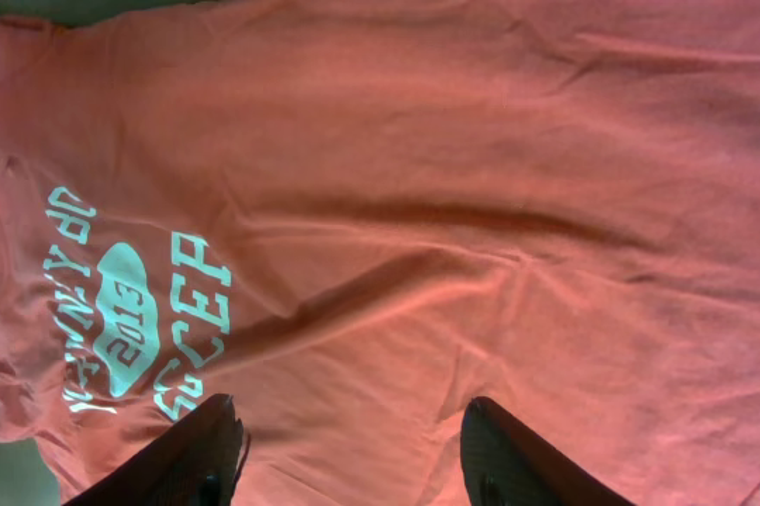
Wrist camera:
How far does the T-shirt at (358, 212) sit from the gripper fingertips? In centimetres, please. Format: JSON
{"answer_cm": 17.2}
